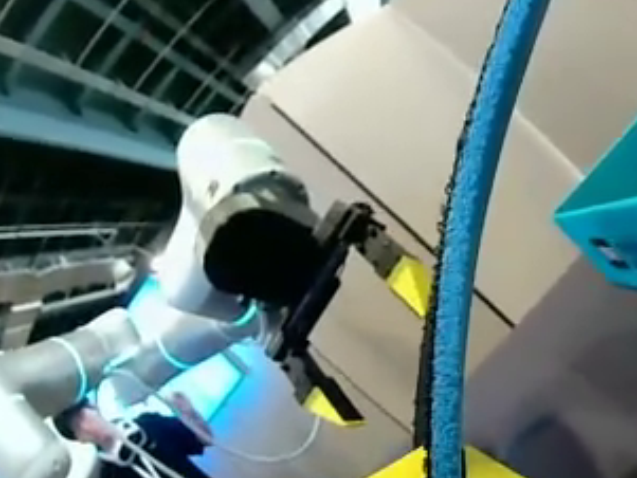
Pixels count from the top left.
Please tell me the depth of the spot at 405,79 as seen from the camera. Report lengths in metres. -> 1.73 m
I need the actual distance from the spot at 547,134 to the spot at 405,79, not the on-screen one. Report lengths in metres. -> 0.65 m
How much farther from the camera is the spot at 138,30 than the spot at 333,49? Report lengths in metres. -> 2.40 m
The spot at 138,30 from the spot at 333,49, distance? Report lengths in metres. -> 3.47 m
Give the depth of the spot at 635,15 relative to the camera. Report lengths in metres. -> 1.34 m
